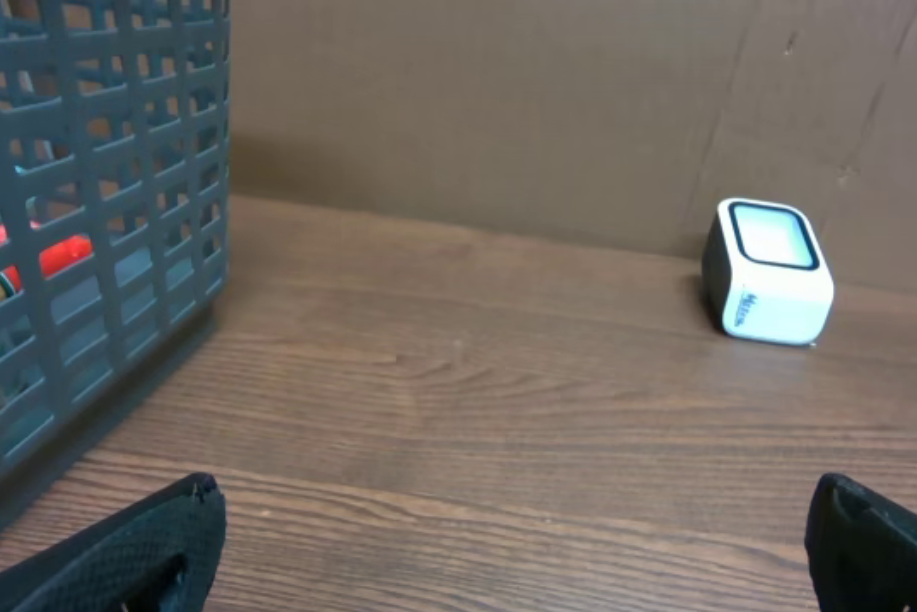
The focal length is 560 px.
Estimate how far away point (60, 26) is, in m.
0.218
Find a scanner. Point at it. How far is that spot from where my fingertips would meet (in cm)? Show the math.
Where the fingertips would meet: pixel (501, 506), depth: about 9.5 cm
Scanner: pixel (770, 270), depth: about 47.1 cm
Forward = object depth - fingertip depth = 47.1 - 9.5 = 37.6 cm
Right of the fingertips: about 22.5 cm
Down from the fingertips: about -6.7 cm
Straight-line distance = sqrt(forward^2 + right^2 + down^2) = sqrt(37.6^2 + 22.5^2 + (-6.7)^2) = 44.3 cm
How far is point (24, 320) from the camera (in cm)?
26.2
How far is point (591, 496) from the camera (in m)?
0.317
